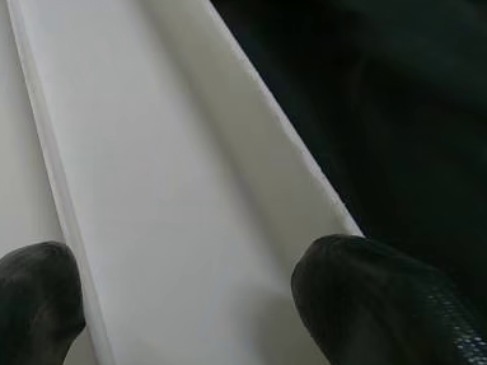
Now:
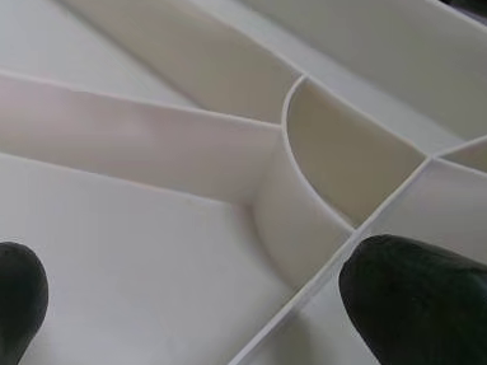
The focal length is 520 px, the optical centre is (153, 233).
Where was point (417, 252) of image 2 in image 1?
on the gripper
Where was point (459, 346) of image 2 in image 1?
on the gripper
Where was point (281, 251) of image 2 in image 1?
out of view
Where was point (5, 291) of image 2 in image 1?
on the gripper
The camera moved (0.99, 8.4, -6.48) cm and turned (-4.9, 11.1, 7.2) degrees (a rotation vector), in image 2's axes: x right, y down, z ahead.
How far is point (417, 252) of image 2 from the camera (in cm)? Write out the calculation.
Match in image 1: it moves with the camera, so can't triangulate
Depth by eye ≈ 8.2 cm
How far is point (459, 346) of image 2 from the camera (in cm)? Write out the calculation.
Match in image 1: it moves with the camera, so can't triangulate
Depth by eye ≈ 6.8 cm
